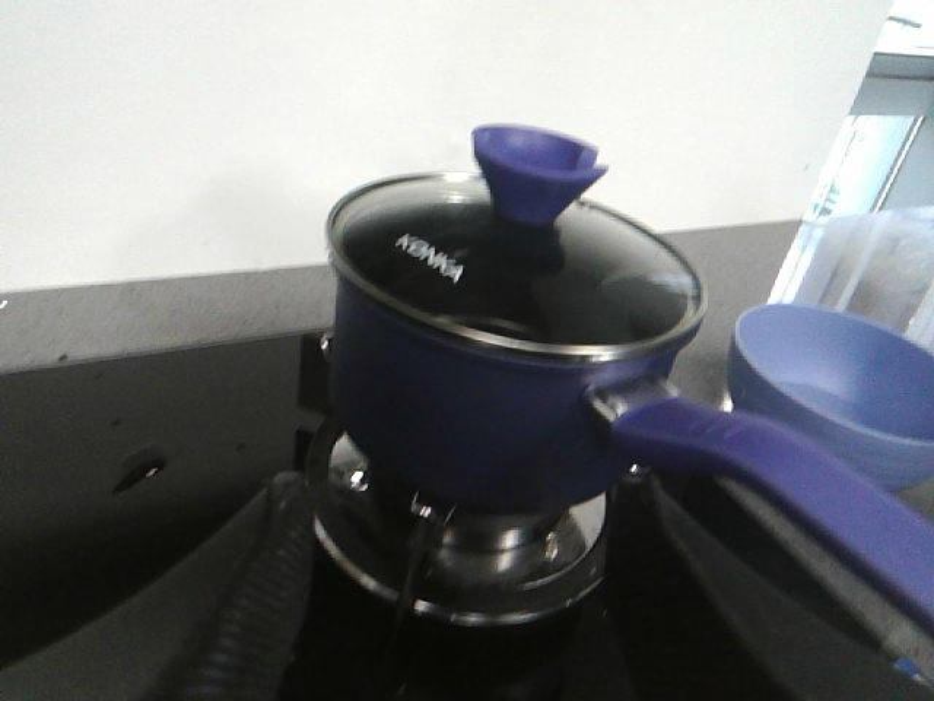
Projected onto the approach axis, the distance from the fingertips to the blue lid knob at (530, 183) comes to 18 cm.
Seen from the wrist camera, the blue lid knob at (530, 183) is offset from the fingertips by 3 cm right.
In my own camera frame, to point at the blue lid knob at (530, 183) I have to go up.
